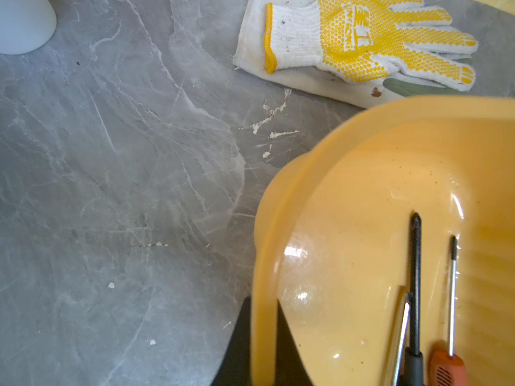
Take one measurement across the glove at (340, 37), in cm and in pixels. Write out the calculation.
Real span ≈ 22.8 cm
Edges: (265, 32), (477, 48)
Span in the image = √((477 - 265)² + (48 - 32)²) = 213 px
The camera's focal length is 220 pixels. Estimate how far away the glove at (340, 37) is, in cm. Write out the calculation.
Distance = focal length × real span / span in the image = 220 × 22.8 / 213 = 23.5 cm
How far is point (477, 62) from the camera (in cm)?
25.6
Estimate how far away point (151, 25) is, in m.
0.214
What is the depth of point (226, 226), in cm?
17.6
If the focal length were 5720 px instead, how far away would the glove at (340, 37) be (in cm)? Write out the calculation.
Distance = focal length × real span / span in the image = 5720 × 22.8 / 213 = 612.3 cm
